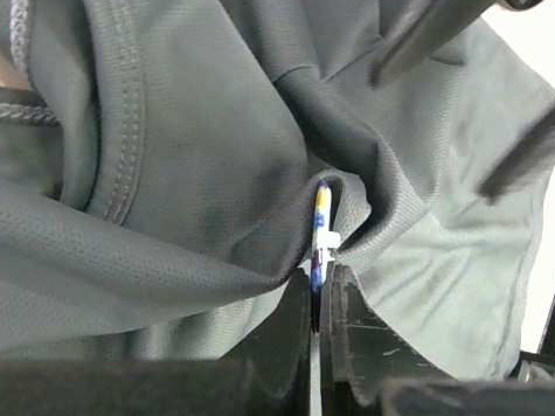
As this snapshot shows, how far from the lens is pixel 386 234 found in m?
0.152

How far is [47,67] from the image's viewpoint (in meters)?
0.147

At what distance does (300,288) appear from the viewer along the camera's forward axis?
12.3cm

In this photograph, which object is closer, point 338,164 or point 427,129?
point 338,164

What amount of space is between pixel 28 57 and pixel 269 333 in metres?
0.109

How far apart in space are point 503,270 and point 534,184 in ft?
0.256

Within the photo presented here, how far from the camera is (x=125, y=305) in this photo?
147 millimetres

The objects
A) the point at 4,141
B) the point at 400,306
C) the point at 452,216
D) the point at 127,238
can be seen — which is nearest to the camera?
the point at 127,238

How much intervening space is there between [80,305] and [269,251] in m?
0.055

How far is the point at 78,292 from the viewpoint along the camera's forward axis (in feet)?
0.465

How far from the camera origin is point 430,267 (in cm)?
28.8

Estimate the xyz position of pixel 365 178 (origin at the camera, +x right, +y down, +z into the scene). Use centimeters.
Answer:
(2.8, -0.9, 15.8)

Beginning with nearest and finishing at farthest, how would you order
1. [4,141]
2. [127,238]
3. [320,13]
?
[127,238] < [4,141] < [320,13]

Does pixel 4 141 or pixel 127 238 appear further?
pixel 4 141

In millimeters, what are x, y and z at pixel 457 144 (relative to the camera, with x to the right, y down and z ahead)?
(110, -39, 300)

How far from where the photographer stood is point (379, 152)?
0.154m

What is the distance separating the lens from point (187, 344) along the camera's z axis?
19.1 centimetres

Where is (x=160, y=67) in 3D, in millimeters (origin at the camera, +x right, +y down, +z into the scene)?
(-34, -42, 154)

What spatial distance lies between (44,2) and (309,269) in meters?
0.104

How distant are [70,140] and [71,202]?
0.062 feet

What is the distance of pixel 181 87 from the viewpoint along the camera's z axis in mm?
157

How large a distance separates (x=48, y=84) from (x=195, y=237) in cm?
6.0

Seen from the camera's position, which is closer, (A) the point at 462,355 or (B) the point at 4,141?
(B) the point at 4,141
